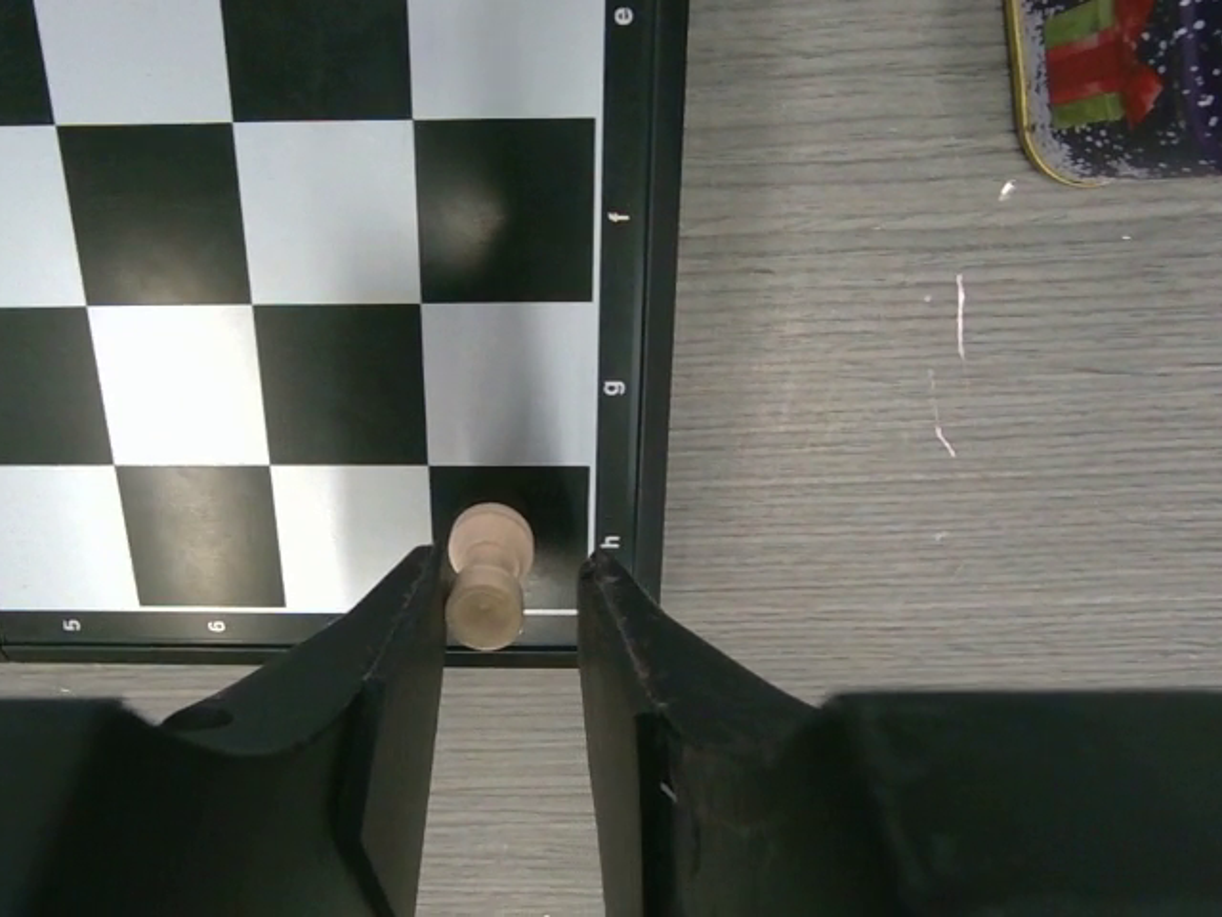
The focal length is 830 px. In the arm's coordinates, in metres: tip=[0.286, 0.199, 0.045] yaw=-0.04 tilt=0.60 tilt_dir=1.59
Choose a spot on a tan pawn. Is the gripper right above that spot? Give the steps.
Tan pawn: pixel (491, 539)
Spot straight below the gripper: (508, 568)
Offset right in the image ≈ -0.004 m
Offset up in the image ≈ 0.002 m
Image right, in the arm's axes = (cos(yaw), sin(yaw)) = (cos(-0.04), sin(-0.04)) = (0.999, -0.040)
Image up, in the arm's axes = (-sin(yaw), cos(yaw)) = (0.040, 0.999)
Move = offset right × image right + offset up × image up = -0.004 × (0.999, -0.040) + 0.002 × (0.040, 0.999) = (-0.004, 0.002) m
Target = tip + move = (0.286, 0.199) + (-0.004, 0.002) = (0.282, 0.201) m
Length of the move = √((-0.004)² + 0.002²) = 0.004 m
Lined up (within 0.02 m)? 0.004 < 0.02, so yes
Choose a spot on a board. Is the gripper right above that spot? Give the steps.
Board: pixel (199, 277)
Spot straight below the gripper: (508, 568)
Offset right in the image ≈ -0.058 m
Offset up in the image ≈ 0.050 m
Image right, in the arm's axes = (cos(yaw), sin(yaw)) = (cos(-0.04), sin(-0.04)) = (0.999, -0.040)
Image up, in the arm's axes = (-sin(yaw), cos(yaw)) = (0.040, 0.999)
Move = offset right × image right + offset up × image up = -0.058 × (0.999, -0.040) + 0.050 × (0.040, 0.999) = (-0.056, 0.052) m
Target = tip + move = (0.286, 0.199) + (-0.056, 0.052) = (0.230, 0.251) m
Length of the move = √((-0.056)² + 0.052²) = 0.076 m
Lined up (within 0.02 m)? 0.076 ≥ 0.02, so no
